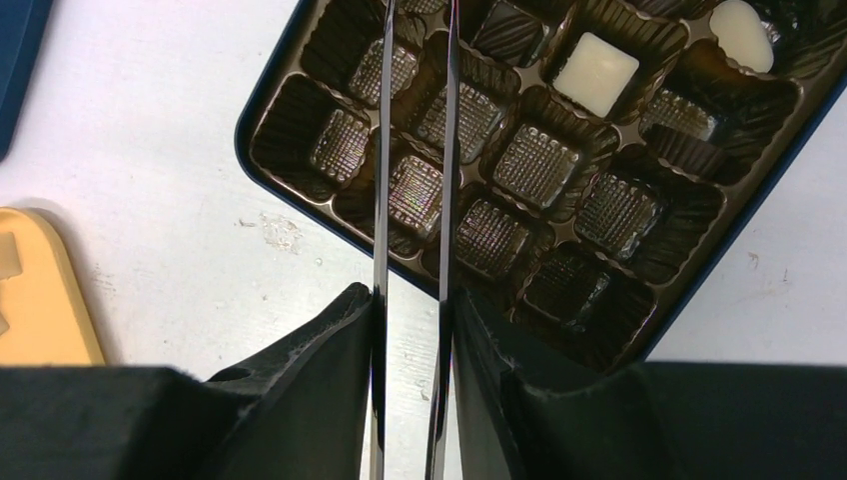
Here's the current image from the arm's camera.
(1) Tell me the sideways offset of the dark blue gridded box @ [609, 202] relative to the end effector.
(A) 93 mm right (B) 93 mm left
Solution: (A) 93 mm right
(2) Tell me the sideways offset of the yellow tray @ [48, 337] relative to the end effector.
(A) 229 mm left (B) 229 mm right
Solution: (A) 229 mm left
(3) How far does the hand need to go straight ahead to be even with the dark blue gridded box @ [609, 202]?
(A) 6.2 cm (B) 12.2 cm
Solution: (A) 6.2 cm
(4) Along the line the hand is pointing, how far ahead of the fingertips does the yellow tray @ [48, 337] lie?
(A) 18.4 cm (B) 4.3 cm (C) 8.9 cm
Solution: (B) 4.3 cm
